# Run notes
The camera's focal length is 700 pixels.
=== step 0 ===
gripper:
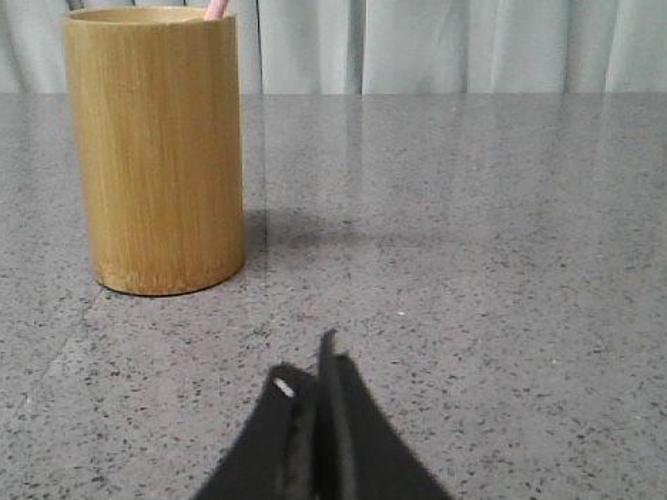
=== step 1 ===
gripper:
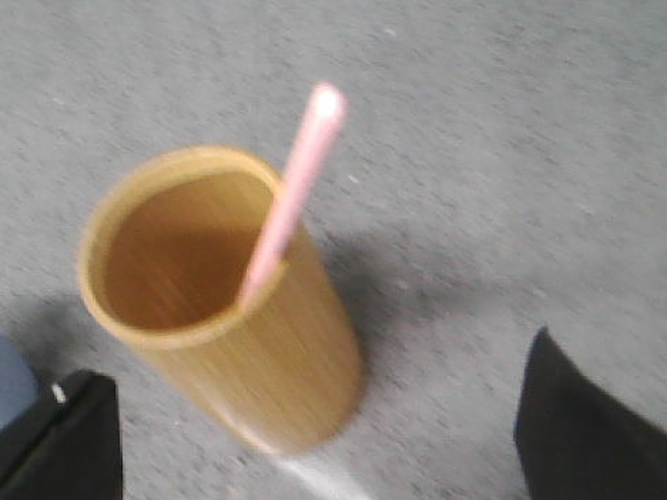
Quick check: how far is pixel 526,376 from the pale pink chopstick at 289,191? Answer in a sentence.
The actual distance between pixel 526,376 and the pale pink chopstick at 289,191 is close to 100 mm.
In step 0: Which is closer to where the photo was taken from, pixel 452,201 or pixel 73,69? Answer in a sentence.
The nearer to the camera, of pixel 452,201 and pixel 73,69, is pixel 73,69.
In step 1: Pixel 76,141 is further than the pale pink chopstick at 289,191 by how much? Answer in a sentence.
Subtracting the depth of the pale pink chopstick at 289,191 from that of pixel 76,141 gives 286 mm.
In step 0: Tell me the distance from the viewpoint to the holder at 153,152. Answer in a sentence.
The camera sees the holder at 153,152 at a depth of 313 mm.
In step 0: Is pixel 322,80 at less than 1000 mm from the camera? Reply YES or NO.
YES
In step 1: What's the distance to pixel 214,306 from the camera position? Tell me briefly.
The scene depth at pixel 214,306 is 331 mm.
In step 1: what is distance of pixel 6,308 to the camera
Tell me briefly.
The camera is separated from pixel 6,308 by 421 mm.
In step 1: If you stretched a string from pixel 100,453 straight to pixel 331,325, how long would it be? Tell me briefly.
Straight-line distance, pixel 100,453 to pixel 331,325: 184 mm.
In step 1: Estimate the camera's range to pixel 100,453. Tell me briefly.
Pixel 100,453 has a depth from the camera of 106 mm.
